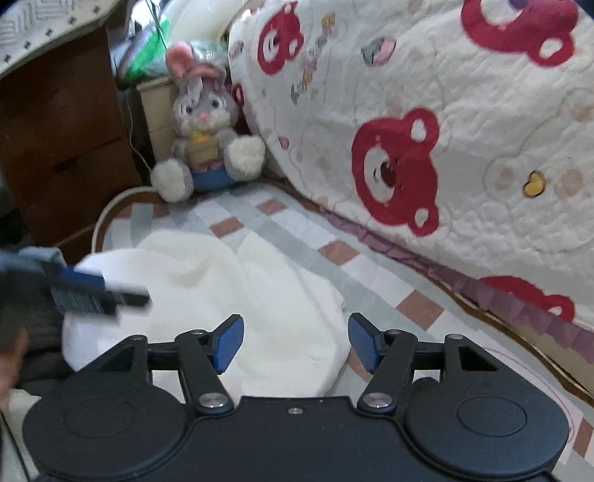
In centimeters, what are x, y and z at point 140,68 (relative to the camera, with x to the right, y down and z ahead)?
(-45.5, -52.1, 61.5)

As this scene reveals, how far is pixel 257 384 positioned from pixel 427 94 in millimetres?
482

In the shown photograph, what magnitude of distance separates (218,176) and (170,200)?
152 millimetres

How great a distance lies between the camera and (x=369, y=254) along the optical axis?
55.4 cm

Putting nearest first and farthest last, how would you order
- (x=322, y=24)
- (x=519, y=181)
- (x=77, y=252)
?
(x=519, y=181)
(x=322, y=24)
(x=77, y=252)

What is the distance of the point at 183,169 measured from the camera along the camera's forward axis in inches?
25.96

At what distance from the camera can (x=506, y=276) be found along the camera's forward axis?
0.357 m

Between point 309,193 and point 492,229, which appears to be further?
point 309,193

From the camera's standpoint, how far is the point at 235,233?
0.631 metres

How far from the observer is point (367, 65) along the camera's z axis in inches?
17.43

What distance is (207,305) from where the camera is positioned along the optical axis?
364 mm

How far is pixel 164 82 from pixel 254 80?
0.918 ft

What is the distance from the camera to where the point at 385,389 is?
0.059 m

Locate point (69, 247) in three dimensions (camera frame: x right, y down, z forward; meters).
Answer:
(-0.586, 0.005, 0.546)

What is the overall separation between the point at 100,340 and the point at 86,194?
0.465 meters

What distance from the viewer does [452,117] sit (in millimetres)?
354

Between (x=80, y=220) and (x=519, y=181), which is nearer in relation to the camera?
(x=519, y=181)

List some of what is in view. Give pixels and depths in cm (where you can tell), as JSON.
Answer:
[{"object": "checked mat", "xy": [371, 274], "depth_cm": 50.9}, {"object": "white garment", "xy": [237, 308]}, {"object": "quilt", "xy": [465, 121], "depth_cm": 33.9}]
